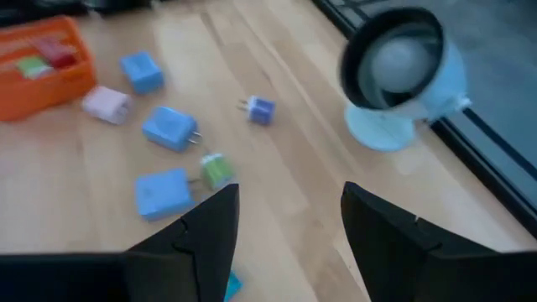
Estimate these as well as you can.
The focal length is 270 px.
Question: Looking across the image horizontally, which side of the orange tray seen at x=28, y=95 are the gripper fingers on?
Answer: Right.

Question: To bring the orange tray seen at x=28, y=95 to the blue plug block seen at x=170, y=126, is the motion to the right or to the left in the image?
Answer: Right.

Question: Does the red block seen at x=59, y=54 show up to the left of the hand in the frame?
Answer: Yes.

